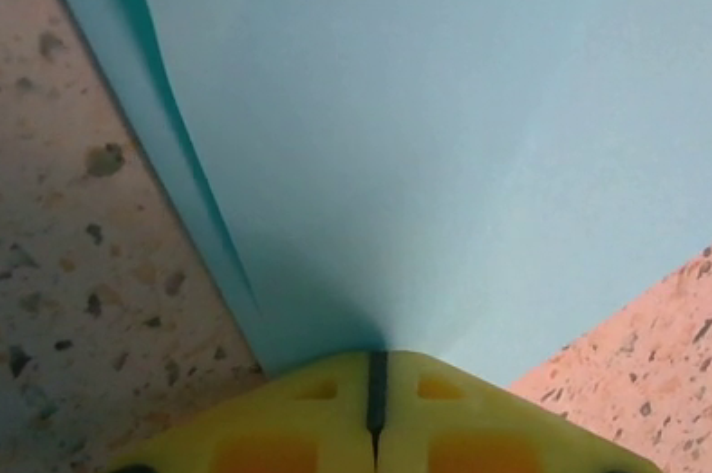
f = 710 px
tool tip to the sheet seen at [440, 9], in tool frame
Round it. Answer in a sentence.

The gripper-frame move from the fingertips to the sheet is 0.01m to the right, 0.05m up and 0.01m forward.

